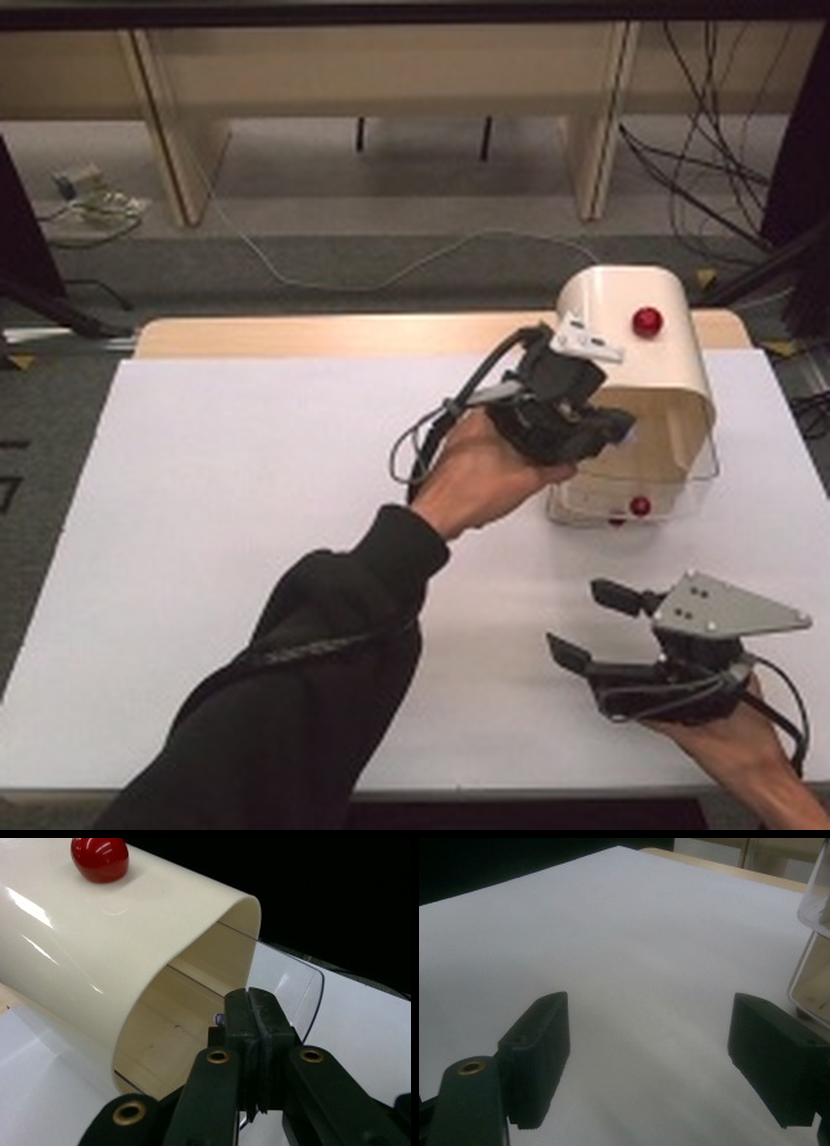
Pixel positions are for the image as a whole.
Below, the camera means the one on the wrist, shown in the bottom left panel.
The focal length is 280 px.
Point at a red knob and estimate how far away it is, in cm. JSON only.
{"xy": [99, 857], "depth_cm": 12.4}
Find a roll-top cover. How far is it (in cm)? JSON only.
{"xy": [83, 954], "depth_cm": 11.6}
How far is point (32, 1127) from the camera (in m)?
0.26
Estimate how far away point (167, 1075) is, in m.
0.28
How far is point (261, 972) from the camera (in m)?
0.40
